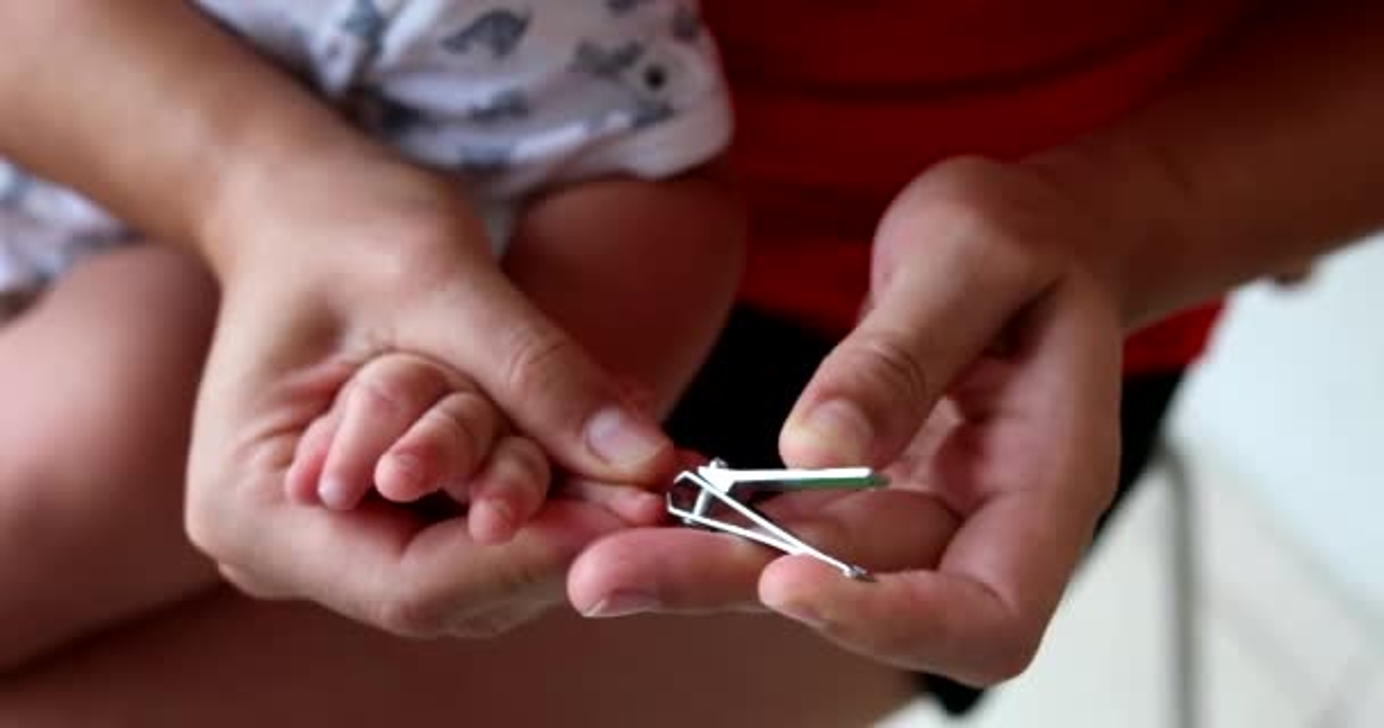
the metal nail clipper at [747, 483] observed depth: 57.1 cm
